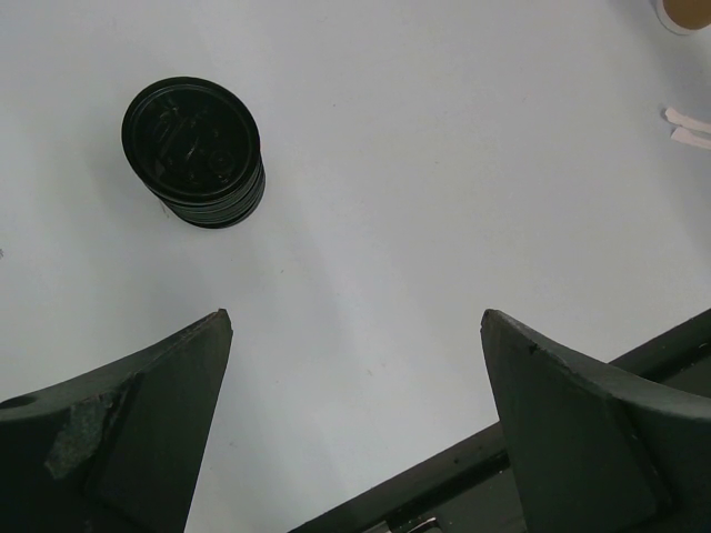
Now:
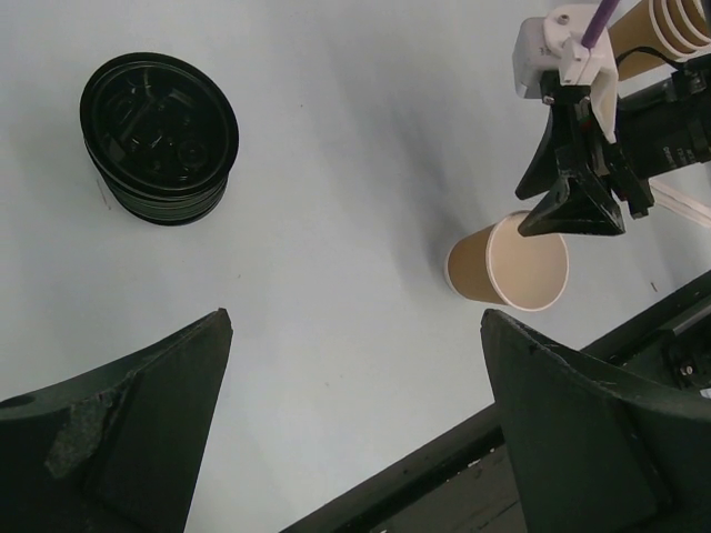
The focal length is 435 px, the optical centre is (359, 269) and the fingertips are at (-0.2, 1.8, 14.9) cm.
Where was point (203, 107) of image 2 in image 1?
[228, 117]
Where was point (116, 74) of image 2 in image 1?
[148, 102]
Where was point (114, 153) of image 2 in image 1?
[157, 170]
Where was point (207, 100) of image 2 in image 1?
[229, 111]
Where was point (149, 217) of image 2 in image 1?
[196, 222]
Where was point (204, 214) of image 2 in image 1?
[247, 215]
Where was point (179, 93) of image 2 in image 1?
[208, 109]
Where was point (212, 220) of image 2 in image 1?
[255, 220]
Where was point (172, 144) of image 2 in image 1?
[204, 156]
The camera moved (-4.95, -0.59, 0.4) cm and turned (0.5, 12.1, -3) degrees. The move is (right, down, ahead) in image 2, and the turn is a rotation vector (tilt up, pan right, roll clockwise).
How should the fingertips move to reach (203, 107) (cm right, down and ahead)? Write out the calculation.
In image 1: (228, 117)
Lens distortion: small
Corrected for the turn = (228, 117) rotated by (-0.5, -12.1, 3) degrees = (129, 98)
Parallax in x = 129 - 203 = -74 px
Pixels from centre = 129 - 359 = -230 px
Depth = (focal length * move right - pixels from centre * move ahead) / parallax = (435 * (-4.95) - (-230) * 0.4) / (-74) = (-2153.25 - (-92)) / (-74) = -2061.25 / (-74) = 27.9 cm
Right of the camera ~ -10.0 cm
Down from the camera ~ -10.5 cm
Offset = (right, down, depth) - fingertips = (-10.0, -10.5, 27.9) - (-0.2, 1.8, 14.9) = (-9.8, -12.3, 13.0) cm
Between the fingers? no
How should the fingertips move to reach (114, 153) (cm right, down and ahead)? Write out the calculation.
In image 1: (157, 170)
Lens distortion: small
Corrected for the turn = (157, 170) rotated by (-0.5, -12.1, 3) degrees = (38, 147)
Parallax in x = 38 - 114 = -76 px
Pixels from centre = 38 - 359 = -321 px
Depth = (focal length * move right - pixels from centre * move ahead) / parallax = (435 * (-4.95) - (-321) * 0.4) / (-76) = (-2153.25 - (-128.4)) / (-76) = -2024.85 / (-76) = 26.6 cm
Right of the camera ~ -15.1 cm
Down from the camera ~ -7.2 cm
Offset = (right, down, depth) - fingertips = (-15.1, -7.2, 26.6) - (-0.2, 1.8, 14.9) = (-14.9, -9.0, 11.7) cm
Between the fingers? no
